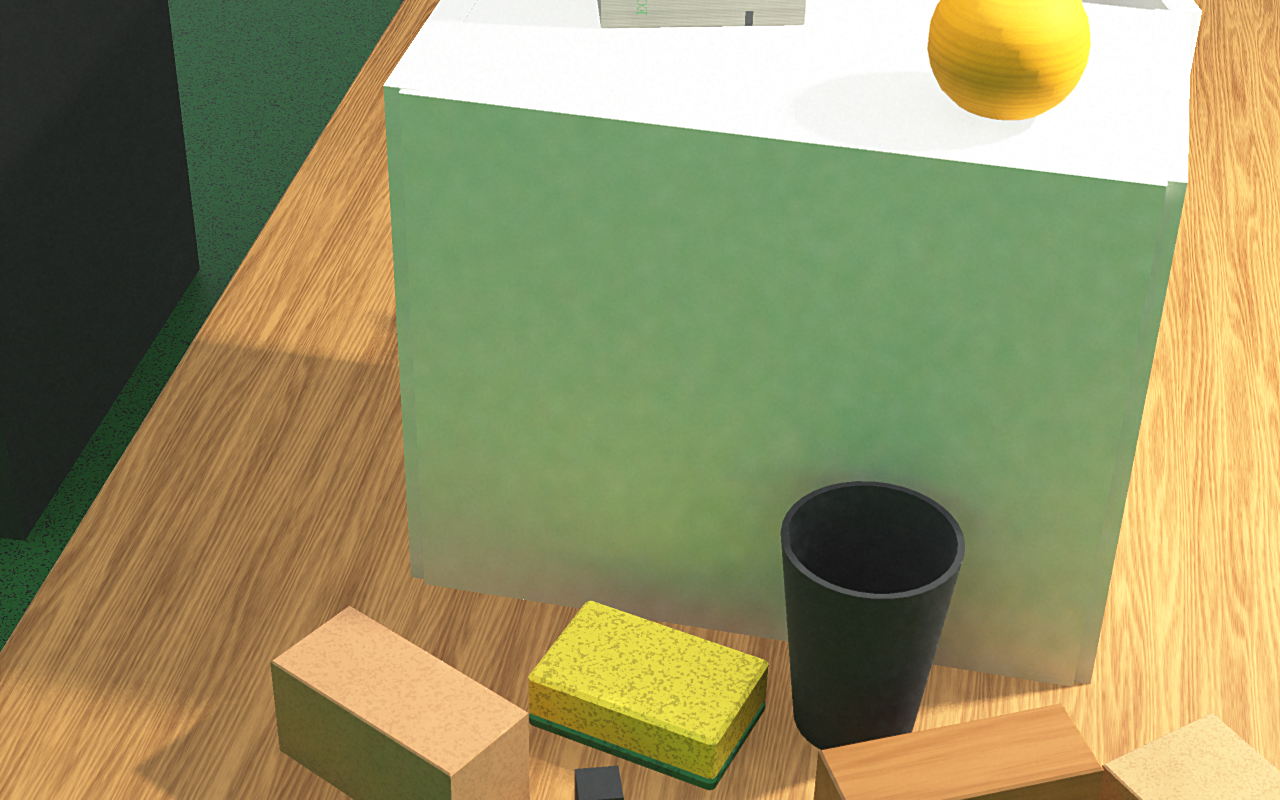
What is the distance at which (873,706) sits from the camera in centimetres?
91.5

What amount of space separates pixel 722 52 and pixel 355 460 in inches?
12.59

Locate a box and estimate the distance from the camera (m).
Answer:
[395,719], 0.878 m

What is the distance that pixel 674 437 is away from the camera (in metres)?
0.945

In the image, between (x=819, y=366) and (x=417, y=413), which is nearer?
(x=819, y=366)

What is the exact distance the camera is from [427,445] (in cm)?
97.8

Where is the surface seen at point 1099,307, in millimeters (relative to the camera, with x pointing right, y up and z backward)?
(183, 37, -863)

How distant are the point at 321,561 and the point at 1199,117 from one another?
69.7 centimetres

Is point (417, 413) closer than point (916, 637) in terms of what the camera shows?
No

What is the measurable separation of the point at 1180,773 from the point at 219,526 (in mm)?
469

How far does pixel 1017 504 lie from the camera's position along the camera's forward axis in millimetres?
927

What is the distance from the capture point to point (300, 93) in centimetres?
327.3

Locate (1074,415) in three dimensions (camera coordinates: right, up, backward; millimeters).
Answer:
(180, -6, -895)

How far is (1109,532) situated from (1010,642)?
2.99 inches

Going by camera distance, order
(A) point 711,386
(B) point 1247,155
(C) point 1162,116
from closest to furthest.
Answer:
(C) point 1162,116 < (A) point 711,386 < (B) point 1247,155

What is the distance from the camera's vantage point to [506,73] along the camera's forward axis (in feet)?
2.918

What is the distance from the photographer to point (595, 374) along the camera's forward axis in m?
0.935

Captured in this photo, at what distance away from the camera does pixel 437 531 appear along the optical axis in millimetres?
1007
